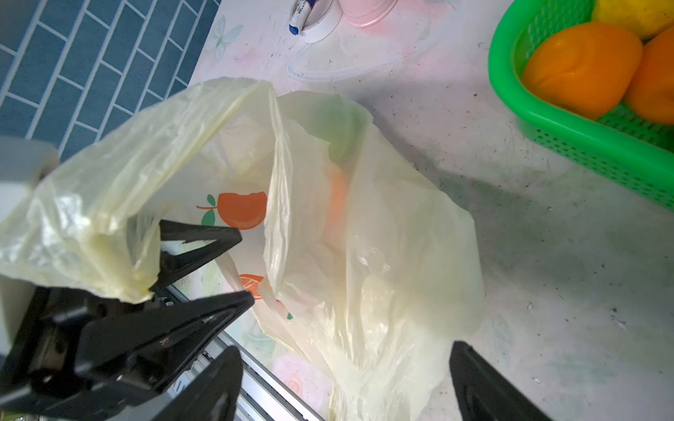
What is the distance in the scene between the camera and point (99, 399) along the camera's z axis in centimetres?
11.1

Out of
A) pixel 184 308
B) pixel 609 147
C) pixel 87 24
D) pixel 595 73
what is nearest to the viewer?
pixel 184 308

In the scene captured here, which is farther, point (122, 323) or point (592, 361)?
point (592, 361)

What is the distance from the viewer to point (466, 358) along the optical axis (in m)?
0.08

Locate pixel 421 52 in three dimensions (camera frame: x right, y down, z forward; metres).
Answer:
(0.106, -0.213, 0.321)

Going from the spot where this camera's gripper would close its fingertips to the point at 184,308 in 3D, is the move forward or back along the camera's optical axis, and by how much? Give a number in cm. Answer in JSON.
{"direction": "forward", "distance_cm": 2.9}

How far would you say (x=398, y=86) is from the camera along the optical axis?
1.065 ft

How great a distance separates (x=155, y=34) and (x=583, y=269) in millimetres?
846

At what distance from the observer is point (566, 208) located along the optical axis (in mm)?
225

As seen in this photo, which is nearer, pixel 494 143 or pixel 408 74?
pixel 494 143

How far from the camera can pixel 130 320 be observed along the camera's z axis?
0.11 m

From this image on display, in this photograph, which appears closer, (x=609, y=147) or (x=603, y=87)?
(x=609, y=147)

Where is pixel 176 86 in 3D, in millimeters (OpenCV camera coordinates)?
(-423, -319, 603)

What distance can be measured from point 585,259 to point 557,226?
0.111 feet

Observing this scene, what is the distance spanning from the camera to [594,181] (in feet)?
0.72

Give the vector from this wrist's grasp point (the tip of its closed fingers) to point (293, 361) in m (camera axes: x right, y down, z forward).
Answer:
(-0.064, 0.126, 0.220)

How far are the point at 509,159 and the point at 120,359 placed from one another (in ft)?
1.11

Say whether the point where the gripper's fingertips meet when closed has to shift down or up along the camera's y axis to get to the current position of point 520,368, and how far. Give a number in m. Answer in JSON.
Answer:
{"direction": "down", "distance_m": 0.077}

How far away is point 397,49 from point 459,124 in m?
0.15

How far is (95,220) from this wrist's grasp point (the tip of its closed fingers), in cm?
11.0

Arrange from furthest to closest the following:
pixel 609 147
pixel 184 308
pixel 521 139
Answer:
pixel 521 139, pixel 609 147, pixel 184 308

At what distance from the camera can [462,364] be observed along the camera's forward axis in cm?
8.1

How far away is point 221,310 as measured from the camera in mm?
133

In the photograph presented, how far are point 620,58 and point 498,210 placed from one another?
133mm

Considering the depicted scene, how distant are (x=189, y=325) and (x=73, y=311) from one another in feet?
0.16

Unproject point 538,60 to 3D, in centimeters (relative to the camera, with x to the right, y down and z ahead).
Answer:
(16.6, -12.8, 20.1)

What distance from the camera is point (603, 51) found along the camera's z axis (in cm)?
17.5
